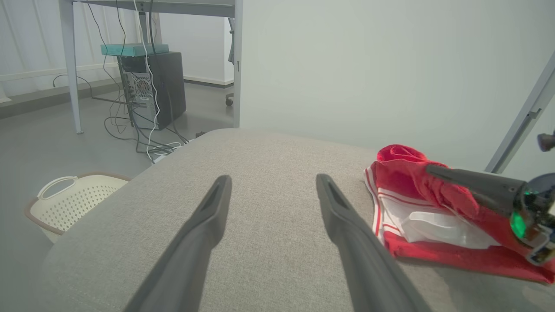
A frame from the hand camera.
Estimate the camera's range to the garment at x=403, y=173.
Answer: 292 mm.
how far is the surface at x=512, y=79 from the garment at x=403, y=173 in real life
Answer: 699 mm.
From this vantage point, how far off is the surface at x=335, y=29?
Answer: 668 mm.
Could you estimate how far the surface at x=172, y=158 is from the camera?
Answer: 398 mm.
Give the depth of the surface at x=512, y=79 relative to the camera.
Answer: 617 mm.
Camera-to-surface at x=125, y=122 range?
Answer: 1552 mm.
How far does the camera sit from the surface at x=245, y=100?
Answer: 846 mm.
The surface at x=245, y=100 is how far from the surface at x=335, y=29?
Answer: 400 mm.
